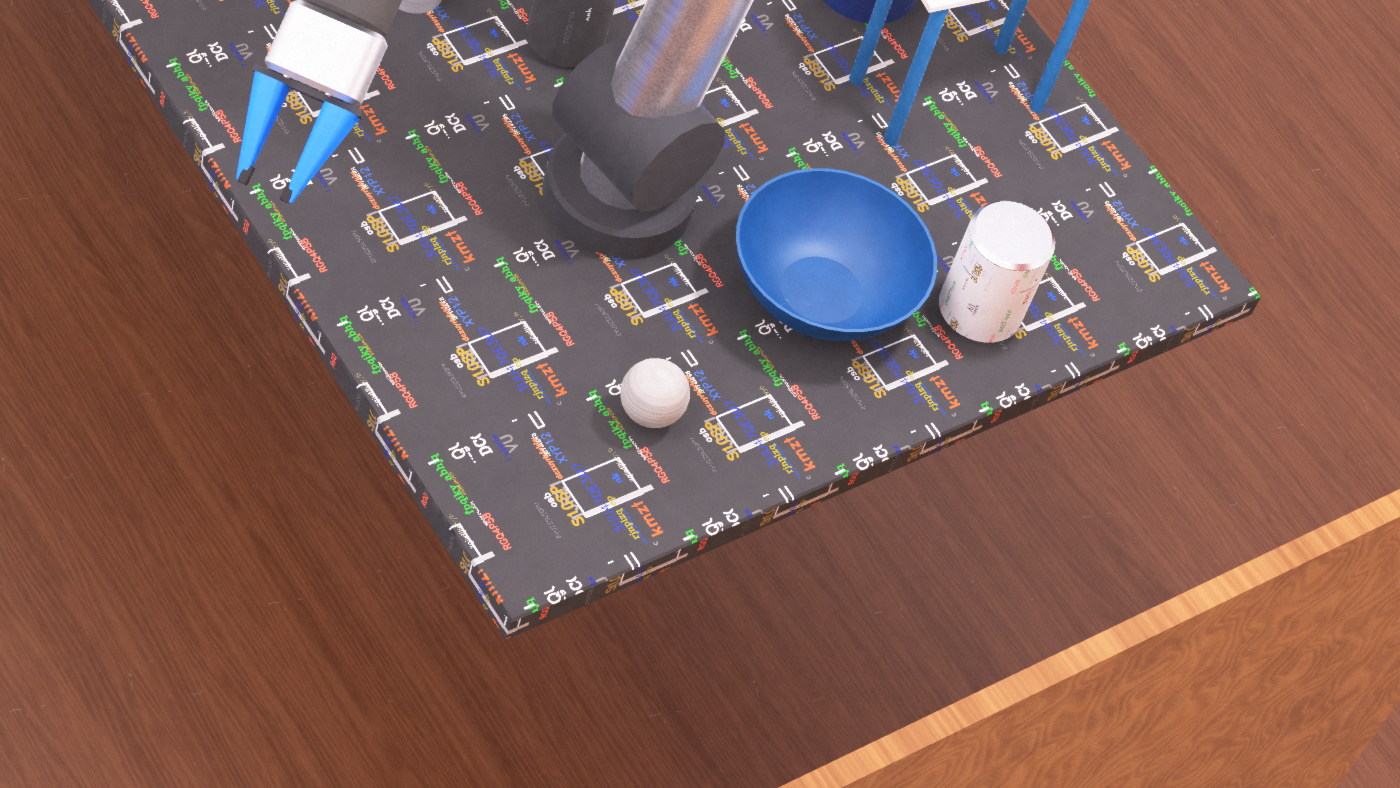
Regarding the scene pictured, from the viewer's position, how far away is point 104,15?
2902mm

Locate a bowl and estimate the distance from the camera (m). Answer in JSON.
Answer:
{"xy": [835, 254], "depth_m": 2.881}

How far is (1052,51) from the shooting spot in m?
2.976

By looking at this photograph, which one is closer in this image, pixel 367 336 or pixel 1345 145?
pixel 367 336

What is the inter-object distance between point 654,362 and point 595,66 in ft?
0.834

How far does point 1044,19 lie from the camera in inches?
156.99

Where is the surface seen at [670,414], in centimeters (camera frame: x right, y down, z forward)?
(-2.4, 1.7, 270.9)

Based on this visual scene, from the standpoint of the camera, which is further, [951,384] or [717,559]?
[717,559]

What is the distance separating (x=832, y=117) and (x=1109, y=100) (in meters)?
1.023

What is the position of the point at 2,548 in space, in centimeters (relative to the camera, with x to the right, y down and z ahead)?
(-68.2, 15.1, 328.3)

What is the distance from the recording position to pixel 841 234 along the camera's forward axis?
9.462 ft

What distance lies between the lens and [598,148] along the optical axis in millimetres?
2765

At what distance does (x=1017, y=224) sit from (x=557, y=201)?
15.20 inches

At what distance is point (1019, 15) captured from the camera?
3025mm

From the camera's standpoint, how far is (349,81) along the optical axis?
8.038ft

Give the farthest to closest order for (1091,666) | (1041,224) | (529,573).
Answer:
(1041,224)
(529,573)
(1091,666)

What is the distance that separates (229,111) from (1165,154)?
1.411 meters

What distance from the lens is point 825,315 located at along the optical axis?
2.842m
